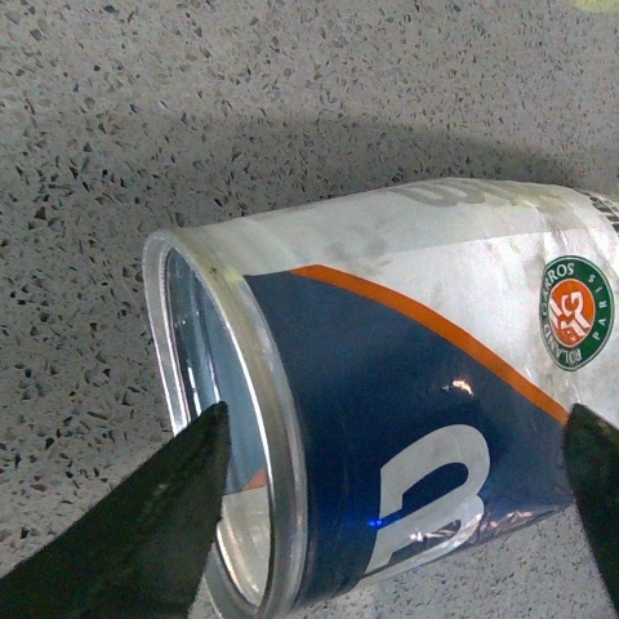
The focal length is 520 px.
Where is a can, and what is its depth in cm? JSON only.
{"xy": [399, 342], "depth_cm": 9.3}
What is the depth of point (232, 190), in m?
0.140
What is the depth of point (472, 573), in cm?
20.2
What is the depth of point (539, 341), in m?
0.117
